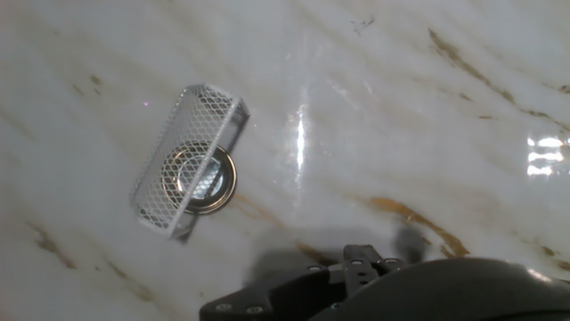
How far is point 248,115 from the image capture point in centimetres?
35.0

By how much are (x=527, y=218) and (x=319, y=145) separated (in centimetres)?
18.8

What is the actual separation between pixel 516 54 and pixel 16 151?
0.44 meters

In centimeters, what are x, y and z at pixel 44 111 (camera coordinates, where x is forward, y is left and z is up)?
(34.9, 21.3, 4.3)

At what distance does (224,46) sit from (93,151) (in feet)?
0.47

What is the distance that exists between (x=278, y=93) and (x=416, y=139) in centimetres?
12.7

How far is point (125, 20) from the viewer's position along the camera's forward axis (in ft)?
1.17

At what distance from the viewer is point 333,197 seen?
13.58 inches

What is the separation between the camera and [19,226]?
1.117 feet

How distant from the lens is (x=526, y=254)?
34.3cm

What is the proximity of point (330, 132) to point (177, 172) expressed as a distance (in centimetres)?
13.4

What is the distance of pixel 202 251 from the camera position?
0.34m

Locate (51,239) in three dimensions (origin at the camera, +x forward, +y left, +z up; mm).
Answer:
(340, 201, -65)

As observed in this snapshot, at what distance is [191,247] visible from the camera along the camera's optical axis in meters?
0.34

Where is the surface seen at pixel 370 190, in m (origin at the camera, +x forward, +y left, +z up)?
(0.346, -0.068, -0.024)

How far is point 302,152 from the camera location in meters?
0.35

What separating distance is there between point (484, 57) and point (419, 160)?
0.360 feet

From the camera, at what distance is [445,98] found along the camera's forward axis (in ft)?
1.16
